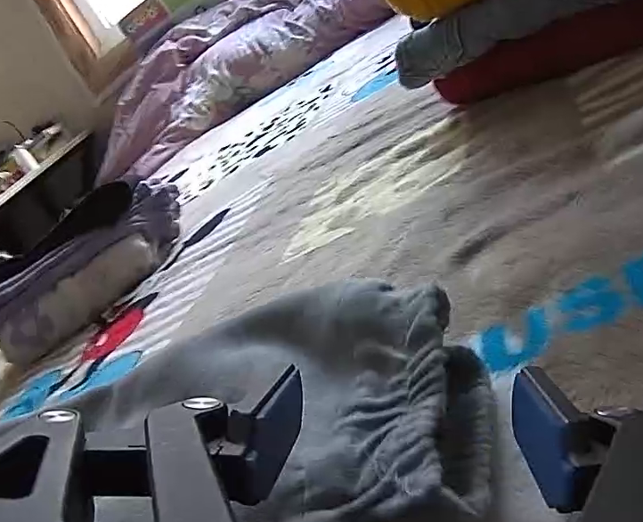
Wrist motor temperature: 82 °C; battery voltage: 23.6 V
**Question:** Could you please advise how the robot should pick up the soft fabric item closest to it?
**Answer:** Pinch a fold gently and lift slowly.

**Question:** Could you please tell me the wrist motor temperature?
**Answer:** 82 °C

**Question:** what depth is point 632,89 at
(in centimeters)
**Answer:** 33.5

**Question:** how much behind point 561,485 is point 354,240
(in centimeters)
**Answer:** 31.2

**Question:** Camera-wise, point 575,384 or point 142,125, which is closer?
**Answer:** point 575,384

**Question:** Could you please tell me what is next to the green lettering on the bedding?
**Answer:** The lettering is blue, not green.

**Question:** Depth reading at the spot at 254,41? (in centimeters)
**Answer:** 155.6

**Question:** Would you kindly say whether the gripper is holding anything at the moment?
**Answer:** The jaws are open and don't appear to be gripping anything.

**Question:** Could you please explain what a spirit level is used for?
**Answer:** A spirit level is used to check whether a surface is perfectly horizontal or vertical.

